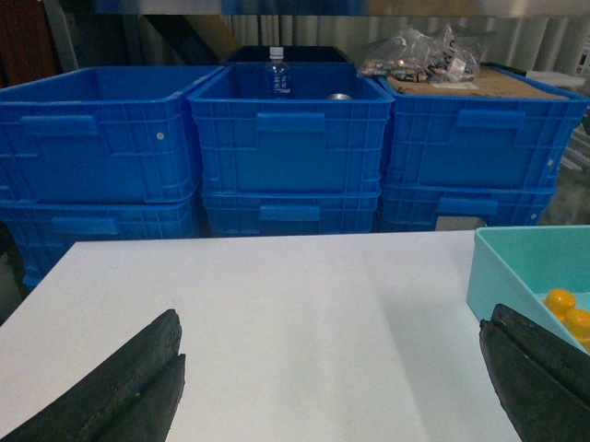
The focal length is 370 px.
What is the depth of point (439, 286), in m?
0.50
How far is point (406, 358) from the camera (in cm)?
39.8
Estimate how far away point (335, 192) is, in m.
0.64
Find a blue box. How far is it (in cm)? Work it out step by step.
Position in the image: (308, 143)
Edge pixels: (198, 128), (383, 128)
Size in pixels = 383 - 198 = 185 px
Real size ≈ 28.7 cm
Distance = focal length * real size / size in pixels = 370 * 28.7 / 185 = 57.4 cm
